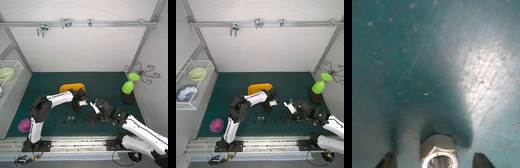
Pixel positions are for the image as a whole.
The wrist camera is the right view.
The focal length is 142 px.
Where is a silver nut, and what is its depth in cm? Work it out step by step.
Location: (438, 160)
Opposite edges: (420, 160), (456, 152)
Size in the image = sqrt((456 - 420)^2 + (160 - 152)^2) = 37 px
Actual size ≈ 2.3 cm
Depth = focal length * actual size / size in the image = 142 * 2.3 / 37 = 8.8 cm
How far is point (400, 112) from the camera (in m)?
0.09
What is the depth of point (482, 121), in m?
0.09
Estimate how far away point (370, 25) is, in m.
0.07
